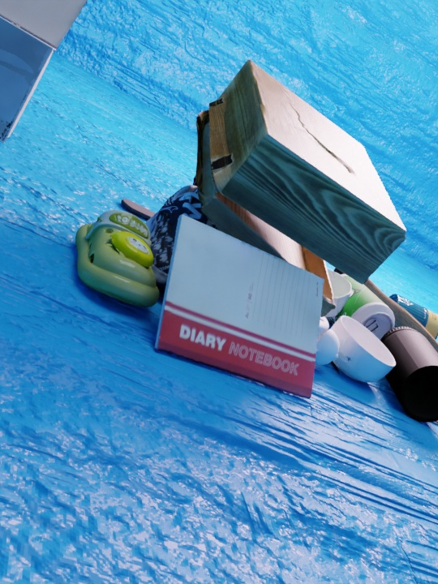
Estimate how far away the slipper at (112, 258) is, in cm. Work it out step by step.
Edges: (121, 210), (121, 301)
Real span across the view ≈ 10.3 cm
Apparent span = 301 - 210 = 91 px
Focal length ≈ 740 px
Distance from the camera = focal length * real span / apparent span = 740 * 10.3 / 91 = 83.8 cm
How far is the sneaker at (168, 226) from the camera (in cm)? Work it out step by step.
Edges: (195, 185), (161, 288)
Real span across the view ≈ 14.2 cm
Apparent span = sqrt((195 - 161)^2 + (288 - 185)^2) = 108 px
Distance from the camera = focal length * real span / apparent span = 740 * 14.2 / 108 = 97.3 cm
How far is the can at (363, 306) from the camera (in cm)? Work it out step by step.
Edges: (340, 274), (380, 338)
Real span across the view ≈ 12.8 cm
Apparent span = sqrt((380 - 340)^2 + (338 - 274)^2) = 75 px
Distance from the camera = focal length * real span / apparent span = 740 * 12.8 / 75 = 126.3 cm
